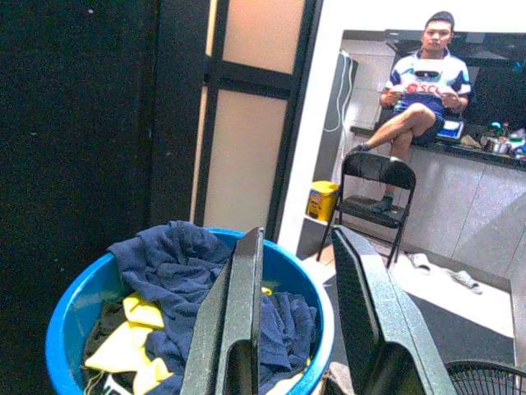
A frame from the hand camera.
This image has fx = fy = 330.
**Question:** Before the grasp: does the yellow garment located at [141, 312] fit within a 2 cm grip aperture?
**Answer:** No.

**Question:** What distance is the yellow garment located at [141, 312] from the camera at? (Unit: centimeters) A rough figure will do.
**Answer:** 41

